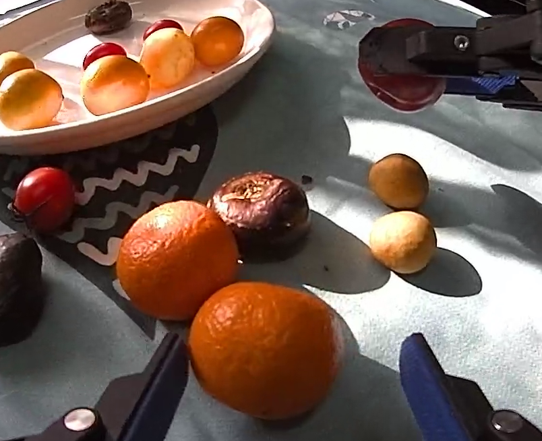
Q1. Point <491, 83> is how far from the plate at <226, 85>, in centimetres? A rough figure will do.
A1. 14

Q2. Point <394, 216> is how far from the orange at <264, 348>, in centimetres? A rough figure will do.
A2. 9

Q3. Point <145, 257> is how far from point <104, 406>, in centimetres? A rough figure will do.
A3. 6

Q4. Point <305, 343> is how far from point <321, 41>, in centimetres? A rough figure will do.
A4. 28

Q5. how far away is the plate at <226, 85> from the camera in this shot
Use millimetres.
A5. 218

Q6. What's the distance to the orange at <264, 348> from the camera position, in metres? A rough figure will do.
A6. 0.10

